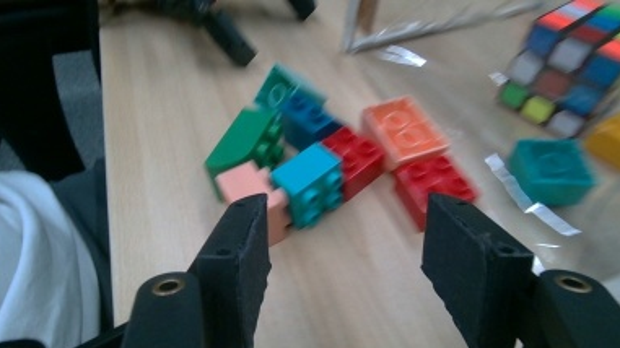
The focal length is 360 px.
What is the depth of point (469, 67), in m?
0.278
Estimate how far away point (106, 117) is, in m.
0.250
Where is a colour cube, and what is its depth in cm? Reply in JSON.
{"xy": [591, 39], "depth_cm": 19.1}
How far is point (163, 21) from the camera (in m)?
0.334
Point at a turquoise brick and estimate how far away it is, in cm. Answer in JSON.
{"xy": [306, 176], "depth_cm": 17.3}
